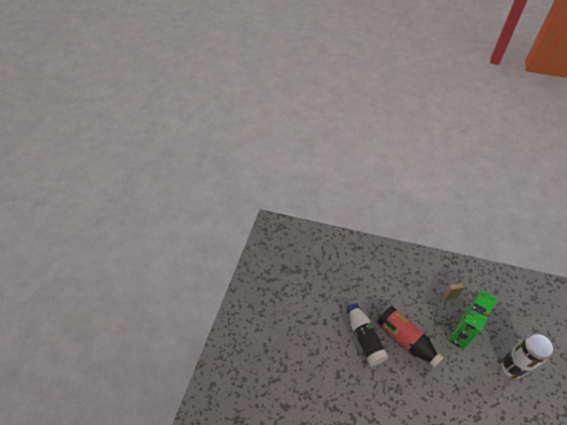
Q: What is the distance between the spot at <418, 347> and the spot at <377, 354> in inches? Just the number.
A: 3.6
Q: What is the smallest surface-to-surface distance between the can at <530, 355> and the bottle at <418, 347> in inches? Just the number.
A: 5.1
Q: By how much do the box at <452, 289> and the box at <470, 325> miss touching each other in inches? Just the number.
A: 1.4
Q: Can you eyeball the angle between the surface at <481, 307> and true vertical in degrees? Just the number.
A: 89
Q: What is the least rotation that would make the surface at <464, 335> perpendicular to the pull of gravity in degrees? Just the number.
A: 90
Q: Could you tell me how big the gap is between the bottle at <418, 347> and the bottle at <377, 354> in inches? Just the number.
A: 0.6
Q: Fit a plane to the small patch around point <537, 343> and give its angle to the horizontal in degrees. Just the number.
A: 0
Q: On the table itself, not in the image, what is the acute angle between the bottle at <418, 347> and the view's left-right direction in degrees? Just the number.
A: 48
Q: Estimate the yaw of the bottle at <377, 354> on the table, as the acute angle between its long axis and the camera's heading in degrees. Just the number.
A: 18
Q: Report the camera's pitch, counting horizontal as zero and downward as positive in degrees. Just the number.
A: 53
